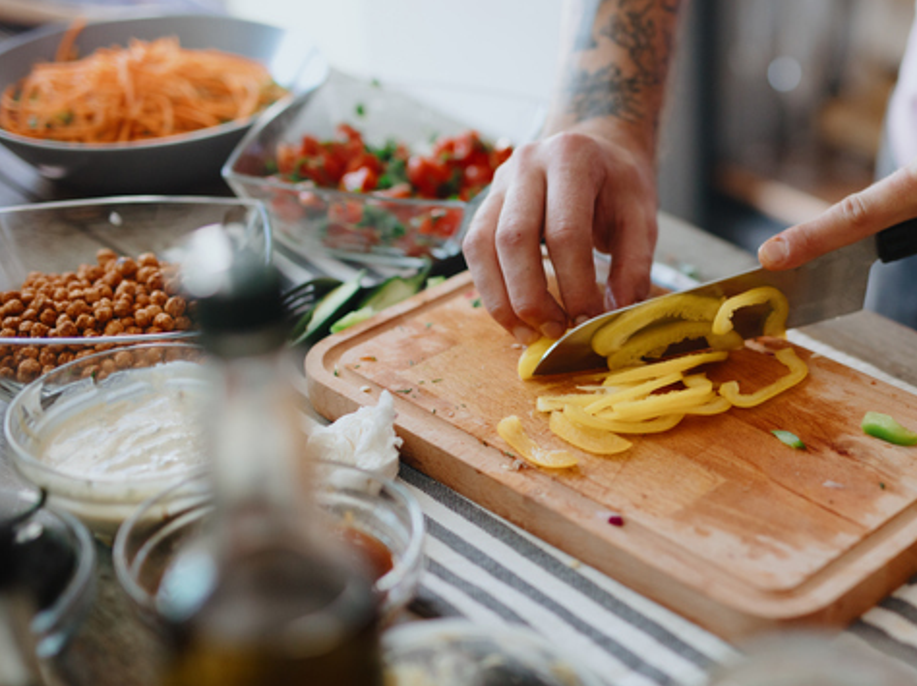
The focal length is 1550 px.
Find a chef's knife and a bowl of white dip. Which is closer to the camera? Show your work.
Chef's knife: at (798, 283), depth ≈ 96.9 cm
Bowl of white dip: at (113, 429), depth ≈ 85.2 cm
Compare the depths: 85.2 < 96.9
Answer: bowl of white dip
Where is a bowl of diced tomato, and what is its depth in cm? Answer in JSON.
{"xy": [366, 172], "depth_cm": 112.4}
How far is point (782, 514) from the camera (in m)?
0.853
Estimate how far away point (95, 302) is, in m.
0.950
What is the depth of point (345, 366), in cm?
97.8
